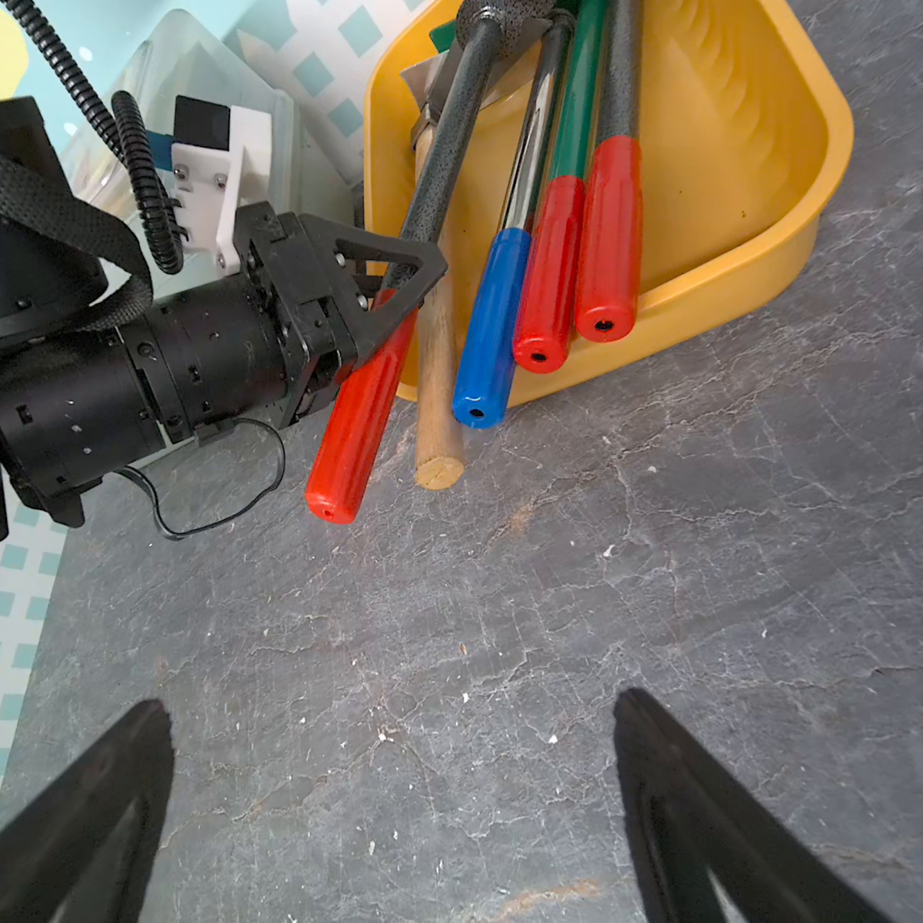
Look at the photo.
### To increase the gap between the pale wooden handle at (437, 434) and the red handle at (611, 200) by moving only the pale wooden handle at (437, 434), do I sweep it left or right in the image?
left

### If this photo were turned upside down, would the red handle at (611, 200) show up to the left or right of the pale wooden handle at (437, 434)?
left

